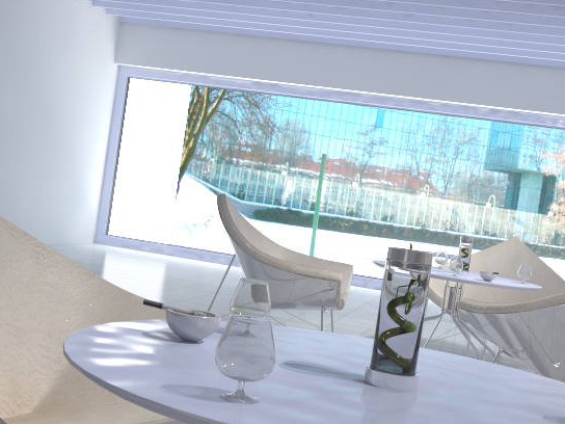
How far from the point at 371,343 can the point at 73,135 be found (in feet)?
26.8

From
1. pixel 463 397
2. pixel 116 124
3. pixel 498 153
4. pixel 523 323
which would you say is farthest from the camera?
pixel 498 153

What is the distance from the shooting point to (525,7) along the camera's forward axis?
7094 mm

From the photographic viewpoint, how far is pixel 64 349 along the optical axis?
116 centimetres

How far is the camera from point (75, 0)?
9039 millimetres

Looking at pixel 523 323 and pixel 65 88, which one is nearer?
pixel 523 323

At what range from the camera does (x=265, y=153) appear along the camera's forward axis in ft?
37.9

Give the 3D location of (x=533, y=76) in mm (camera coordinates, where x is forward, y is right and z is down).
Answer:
(9133, 2470, -1334)

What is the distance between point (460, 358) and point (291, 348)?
1.13 feet

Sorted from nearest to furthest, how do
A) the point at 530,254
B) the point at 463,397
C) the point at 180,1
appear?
the point at 463,397 → the point at 530,254 → the point at 180,1

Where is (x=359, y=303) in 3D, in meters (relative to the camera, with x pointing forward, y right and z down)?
(7.80, 0.66, 0.78)

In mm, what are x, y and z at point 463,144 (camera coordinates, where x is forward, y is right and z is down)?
(11013, 2157, -796)

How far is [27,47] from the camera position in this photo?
8281 millimetres

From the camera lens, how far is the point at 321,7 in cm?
816

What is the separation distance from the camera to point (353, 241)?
37.0ft

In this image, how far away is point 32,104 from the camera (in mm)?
8511

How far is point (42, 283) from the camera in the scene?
6.68 ft

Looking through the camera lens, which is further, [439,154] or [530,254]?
[439,154]

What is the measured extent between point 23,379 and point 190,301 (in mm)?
4318

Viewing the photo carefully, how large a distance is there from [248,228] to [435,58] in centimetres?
496

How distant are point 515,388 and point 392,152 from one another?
9930 millimetres

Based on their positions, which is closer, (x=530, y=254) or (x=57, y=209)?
(x=530, y=254)

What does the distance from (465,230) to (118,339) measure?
9993 mm
